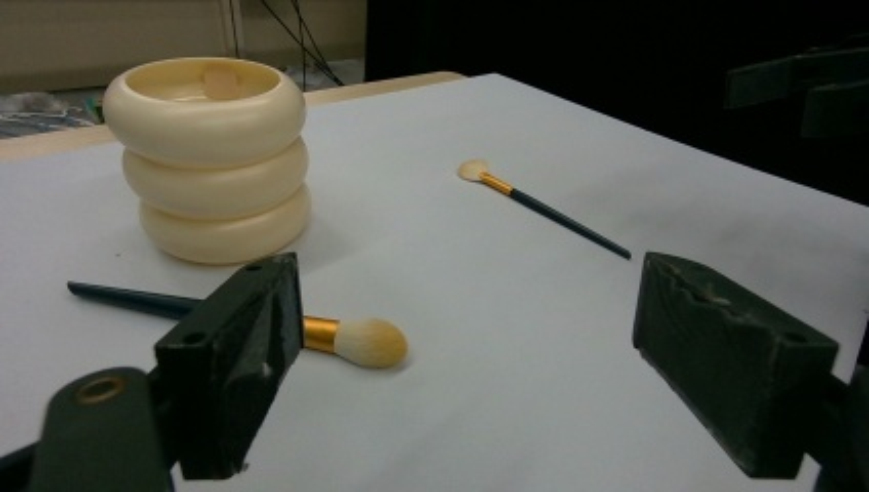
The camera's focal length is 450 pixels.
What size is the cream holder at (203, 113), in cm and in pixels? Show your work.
Actual size: about 12.9 cm
Edges: (200, 59), (215, 263)
Size in the image = sqrt((215 - 200)^2 + (263 - 59)^2) = 205 px
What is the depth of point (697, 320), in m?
0.069
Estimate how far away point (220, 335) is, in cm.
6.7
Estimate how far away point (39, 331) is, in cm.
21.1
